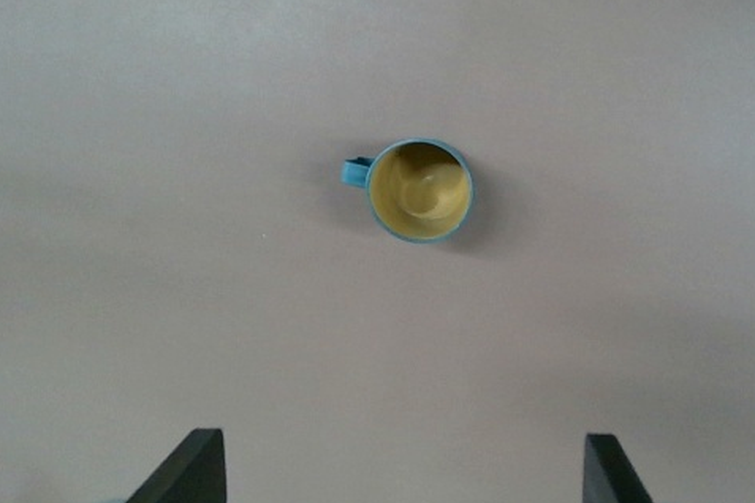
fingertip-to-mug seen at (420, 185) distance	41.6 cm
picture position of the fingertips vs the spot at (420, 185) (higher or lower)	lower
